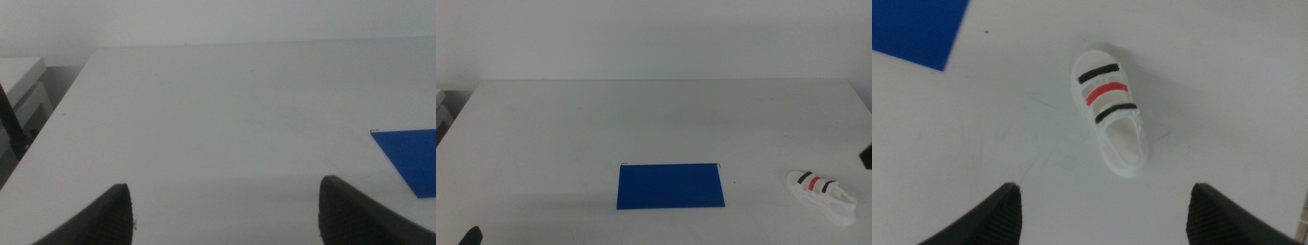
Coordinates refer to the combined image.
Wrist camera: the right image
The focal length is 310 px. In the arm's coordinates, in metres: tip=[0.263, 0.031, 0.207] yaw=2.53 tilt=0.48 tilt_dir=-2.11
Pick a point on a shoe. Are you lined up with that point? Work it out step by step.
Shoe: at (1110, 116)
Where the gripper would land: (1103, 175)
Offset right in the picture ≈ 0.006 m
Offset up in the picture ≈ 0.054 m
Picture right, in the arm's axes = (cos(yaw), sin(yaw)) = (cos(2.53), sin(2.53)) = (-0.819, 0.574)
Picture up, in the arm's axes = (-sin(yaw), cos(yaw)) = (-0.574, -0.819)
Move = offset right * picture right + offset up * picture up = 0.006 * (-0.819, 0.574) + 0.054 * (-0.574, -0.819) = (-0.036, -0.041) m
New position = tip + move = (0.263, 0.031) + (-0.036, -0.041) = (0.227, -0.010) m
Distance to move = sqrt((-0.036)^2 + (-0.041)^2) = 0.055 m
Lined up (within 0.02 m)? 0.055 >= 0.02, so no
